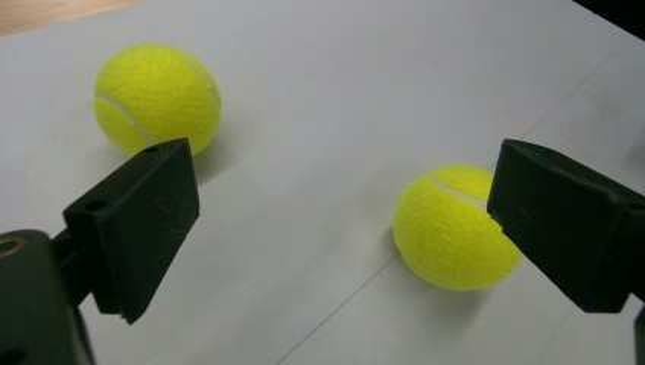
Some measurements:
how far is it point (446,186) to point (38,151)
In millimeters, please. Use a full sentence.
The real-world distance between point (446,186) and point (38,151) is approximately 236 mm.
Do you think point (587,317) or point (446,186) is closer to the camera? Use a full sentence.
Looking at point (587,317) and point (446,186), what sits nearer the lens is point (446,186).
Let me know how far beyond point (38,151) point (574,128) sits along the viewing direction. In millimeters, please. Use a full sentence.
Relative to point (38,151), point (574,128) is further back by 93 mm.
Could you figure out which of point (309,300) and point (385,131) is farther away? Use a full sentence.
Of point (309,300) and point (385,131), the more distant from the viewpoint is point (385,131).
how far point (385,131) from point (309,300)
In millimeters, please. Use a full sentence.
Point (385,131) and point (309,300) are 136 mm apart.
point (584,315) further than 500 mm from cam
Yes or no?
no
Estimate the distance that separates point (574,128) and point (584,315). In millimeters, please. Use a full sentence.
A string stretched from point (574,128) to point (584,315) would measure 171 mm.
